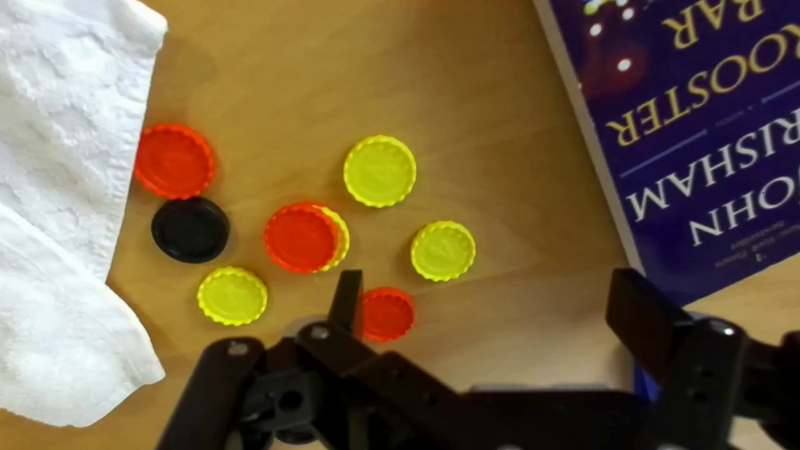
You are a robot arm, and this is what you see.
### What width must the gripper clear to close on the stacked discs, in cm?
3.7 cm

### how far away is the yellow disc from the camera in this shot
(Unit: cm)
20.0 cm

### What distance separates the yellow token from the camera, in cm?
20.8 cm

